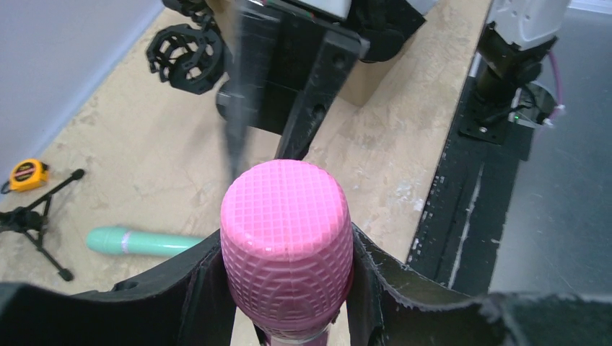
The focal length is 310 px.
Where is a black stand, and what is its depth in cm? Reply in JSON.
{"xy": [22, 220], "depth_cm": 47.9}
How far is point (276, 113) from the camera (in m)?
0.225
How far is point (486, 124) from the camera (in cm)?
50.6
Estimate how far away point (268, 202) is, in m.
0.095
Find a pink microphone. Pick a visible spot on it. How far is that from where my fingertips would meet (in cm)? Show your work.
Where the fingertips would meet: pixel (294, 226), depth ≈ 14.8 cm
Pink microphone: pixel (286, 218), depth ≈ 9.1 cm
Ahead = object depth − fingertip depth = 9.1 − 14.8 = -5.7 cm
Right of the fingertips ≈ 0.1 cm
Down from the fingertips ≈ -1.2 cm
Straight-line distance = √(ahead² + right² + down²) = √((-5.7)² + 0.1² + (-1.2)²) = 5.8 cm
